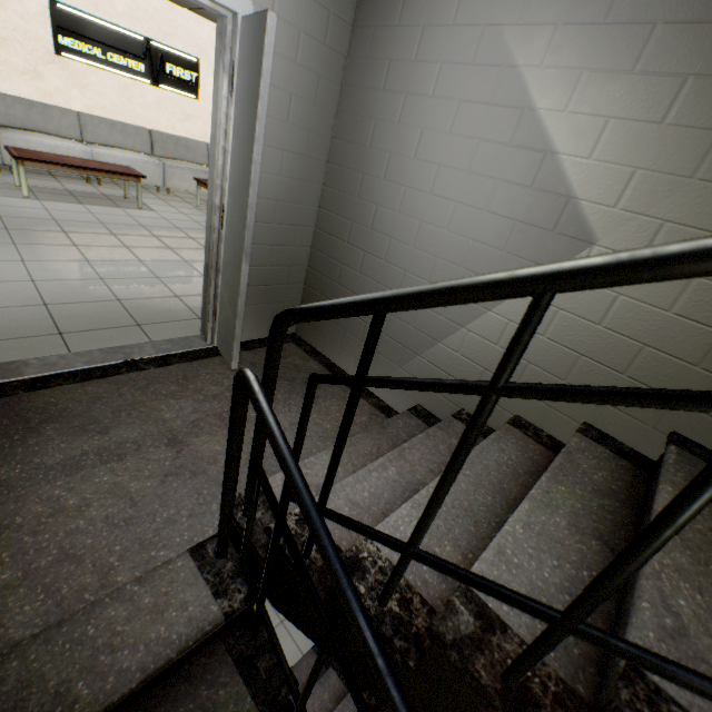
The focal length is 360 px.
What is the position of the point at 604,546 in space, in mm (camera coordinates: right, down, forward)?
(805, 618, 1152)

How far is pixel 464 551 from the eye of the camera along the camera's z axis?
1.21m

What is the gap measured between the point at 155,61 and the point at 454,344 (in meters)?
8.73

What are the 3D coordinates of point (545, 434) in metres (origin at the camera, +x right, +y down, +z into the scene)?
(1.06, 0.44, 2.00)

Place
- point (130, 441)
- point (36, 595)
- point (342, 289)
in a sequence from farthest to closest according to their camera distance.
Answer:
point (342, 289) → point (130, 441) → point (36, 595)

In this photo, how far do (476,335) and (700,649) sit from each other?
5.35 ft

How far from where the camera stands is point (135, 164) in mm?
6906

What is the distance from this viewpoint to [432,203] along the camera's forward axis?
88.0 inches

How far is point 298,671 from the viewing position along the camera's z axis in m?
3.89

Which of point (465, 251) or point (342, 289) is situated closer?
point (465, 251)

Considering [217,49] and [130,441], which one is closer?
[130,441]

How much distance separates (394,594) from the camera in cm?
103

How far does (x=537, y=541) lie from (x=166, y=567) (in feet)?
4.54

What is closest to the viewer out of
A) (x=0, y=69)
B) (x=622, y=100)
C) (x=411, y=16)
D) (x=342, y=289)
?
(x=622, y=100)

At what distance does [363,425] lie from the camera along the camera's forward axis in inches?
98.5

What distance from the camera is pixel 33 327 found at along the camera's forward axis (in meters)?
2.53

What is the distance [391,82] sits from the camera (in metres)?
2.28

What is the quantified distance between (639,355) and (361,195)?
1984 millimetres

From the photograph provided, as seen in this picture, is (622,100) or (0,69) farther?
(0,69)

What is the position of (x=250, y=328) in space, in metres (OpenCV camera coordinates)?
(-0.91, -0.24, 3.08)

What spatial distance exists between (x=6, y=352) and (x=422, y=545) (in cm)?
273

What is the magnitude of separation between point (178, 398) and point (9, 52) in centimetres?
774

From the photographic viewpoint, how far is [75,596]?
127 centimetres
